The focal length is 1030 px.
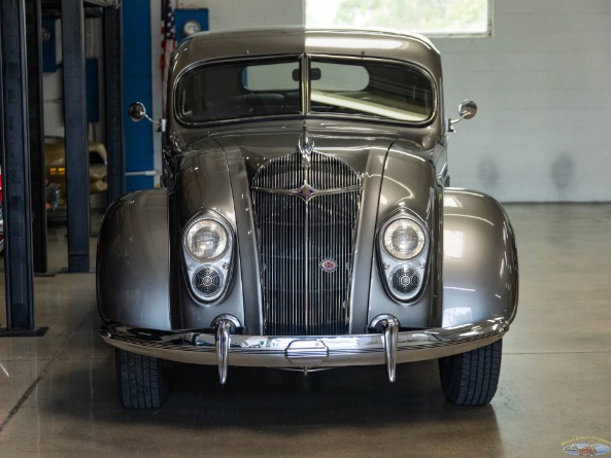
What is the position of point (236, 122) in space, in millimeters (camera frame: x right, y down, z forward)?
(-386, -594, 5777)

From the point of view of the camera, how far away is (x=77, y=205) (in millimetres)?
8663

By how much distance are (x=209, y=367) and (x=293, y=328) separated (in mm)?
1290

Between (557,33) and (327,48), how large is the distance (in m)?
8.83

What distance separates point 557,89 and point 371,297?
34.1 feet

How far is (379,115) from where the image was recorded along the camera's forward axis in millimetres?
5863

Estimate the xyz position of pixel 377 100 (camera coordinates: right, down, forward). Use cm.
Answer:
(42, -75, 599)

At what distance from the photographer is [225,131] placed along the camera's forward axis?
571cm

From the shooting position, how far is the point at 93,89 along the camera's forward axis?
14.0 metres

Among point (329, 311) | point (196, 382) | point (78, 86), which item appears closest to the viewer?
point (329, 311)

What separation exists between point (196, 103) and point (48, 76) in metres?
8.48

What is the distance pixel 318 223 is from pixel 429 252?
0.50 meters

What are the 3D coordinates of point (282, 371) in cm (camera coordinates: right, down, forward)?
(-12, 77, 563)

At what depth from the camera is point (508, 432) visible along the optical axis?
181 inches

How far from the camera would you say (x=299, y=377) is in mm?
5512

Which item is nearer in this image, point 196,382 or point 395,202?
point 395,202

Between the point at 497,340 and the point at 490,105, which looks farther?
the point at 490,105

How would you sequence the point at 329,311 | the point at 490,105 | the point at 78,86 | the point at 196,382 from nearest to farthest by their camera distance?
the point at 329,311, the point at 196,382, the point at 78,86, the point at 490,105

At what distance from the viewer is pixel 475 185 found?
14.2 meters

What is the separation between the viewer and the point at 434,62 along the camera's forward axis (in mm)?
6172

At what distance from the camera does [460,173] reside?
14165 millimetres

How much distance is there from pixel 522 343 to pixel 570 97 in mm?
8533

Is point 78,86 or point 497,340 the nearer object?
point 497,340
